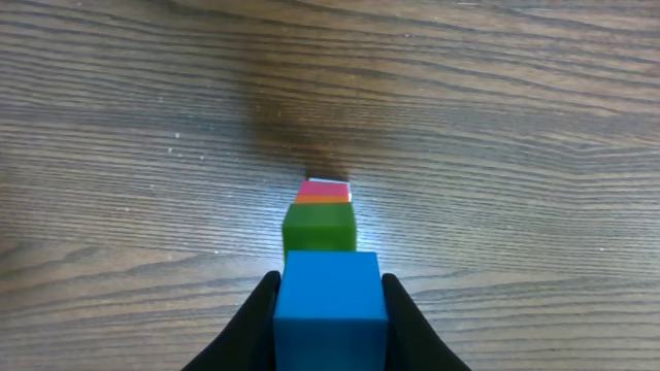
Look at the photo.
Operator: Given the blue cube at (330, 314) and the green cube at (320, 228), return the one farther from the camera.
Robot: In terms of distance to the camera, between the blue cube at (330, 314) and the green cube at (320, 228) the larger belongs to the green cube.
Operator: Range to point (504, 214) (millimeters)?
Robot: Point (504, 214) lies at roughly 223 millimeters from the camera.
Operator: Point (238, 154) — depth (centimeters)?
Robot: Looking through the camera, point (238, 154) is about 21.4 centimeters away.
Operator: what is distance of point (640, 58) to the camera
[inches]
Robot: Point (640, 58) has a depth from the camera of 8.0 inches.
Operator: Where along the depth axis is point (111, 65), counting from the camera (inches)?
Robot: From the lens, point (111, 65) is about 8.0 inches away.
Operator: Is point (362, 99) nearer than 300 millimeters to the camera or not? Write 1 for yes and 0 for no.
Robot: 1
